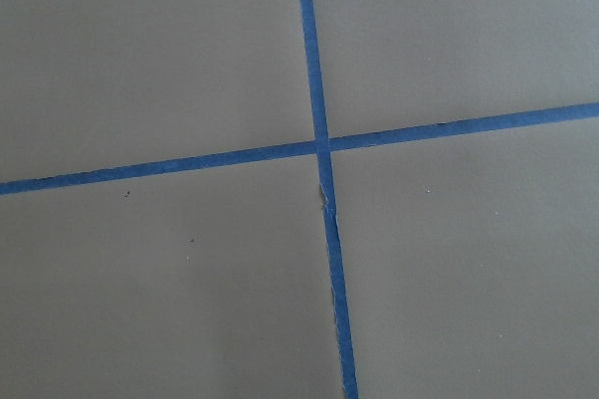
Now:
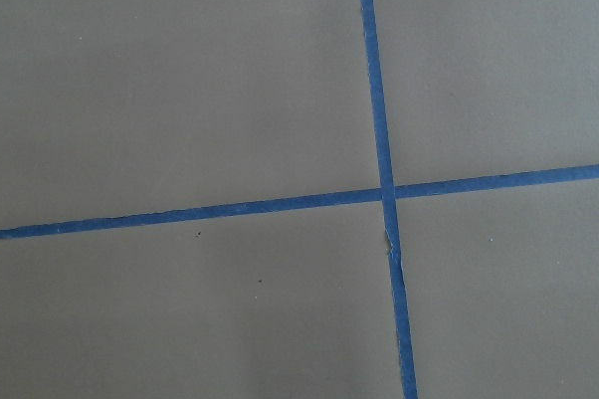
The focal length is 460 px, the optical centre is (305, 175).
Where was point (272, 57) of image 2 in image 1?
[201, 5]
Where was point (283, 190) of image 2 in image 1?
[214, 145]
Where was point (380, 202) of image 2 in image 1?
[315, 155]
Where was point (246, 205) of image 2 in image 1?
[176, 162]
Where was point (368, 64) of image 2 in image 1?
[301, 10]
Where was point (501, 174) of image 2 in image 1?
[439, 123]
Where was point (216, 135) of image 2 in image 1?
[144, 89]
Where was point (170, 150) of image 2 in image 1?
[97, 106]
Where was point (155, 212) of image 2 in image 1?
[83, 172]
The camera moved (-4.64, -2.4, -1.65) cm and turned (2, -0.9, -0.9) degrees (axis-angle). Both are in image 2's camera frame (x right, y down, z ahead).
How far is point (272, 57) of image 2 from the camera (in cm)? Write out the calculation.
In image 1: (201, 5)
Lens distortion: small
With the camera's turn undone = (201, 5) rotated by (-2, 0.9, 0.9) degrees = (212, 22)
Shift in x = 212 - 272 = -60 px
Pixels from centre = 212 - 305 = -93 px
Depth = (focal length · move right - pixels from centre · move ahead) / shift = (460 · (-4.64) - (-93) · (-1.65)) / (-60) = (-2134.4 - 153.45) / (-60) = -2287.85 / (-60) = 38.1 cm
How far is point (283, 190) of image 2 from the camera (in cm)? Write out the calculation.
In image 1: (214, 145)
Lens distortion: small
With the camera's turn undone = (214, 145) rotated by (-2, 0.9, 0.9) degrees = (222, 160)
Shift in x = 222 - 283 = -61 px
Pixels from centre = 222 - 305 = -83 px
Depth = (focal length · move right - pixels from centre · move ahead) / shift = (460 · (-4.64) - (-83) · (-1.65)) / (-61) = (-2134.4 - 136.95) / (-61) = -2271.35 / (-61) = 37.2 cm
